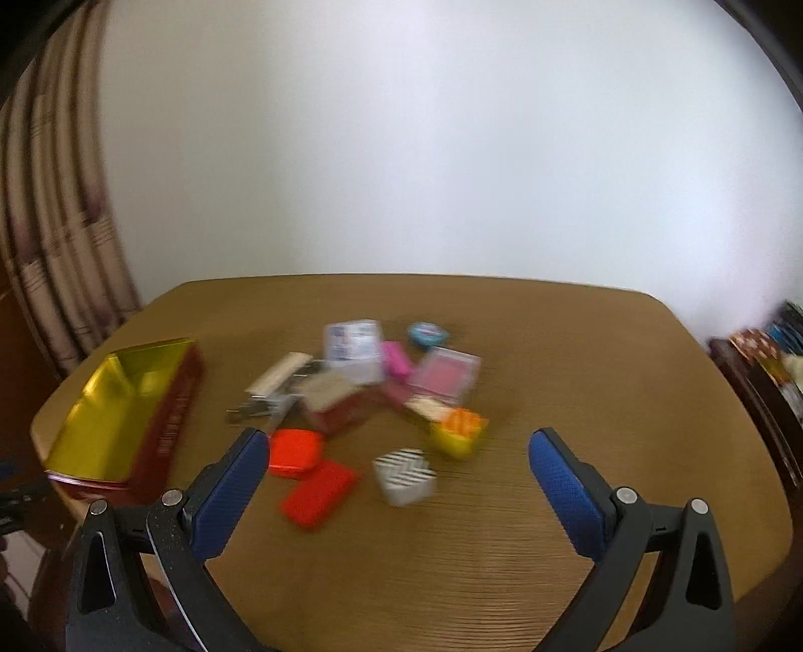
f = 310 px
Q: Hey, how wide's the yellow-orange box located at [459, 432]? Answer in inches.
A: 1.4 in
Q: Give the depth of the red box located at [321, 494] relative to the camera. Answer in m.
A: 0.218 m
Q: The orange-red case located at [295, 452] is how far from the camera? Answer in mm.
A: 245 mm
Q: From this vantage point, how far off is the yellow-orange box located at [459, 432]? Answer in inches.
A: 9.5 in
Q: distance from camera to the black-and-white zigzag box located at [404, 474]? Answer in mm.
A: 221 mm
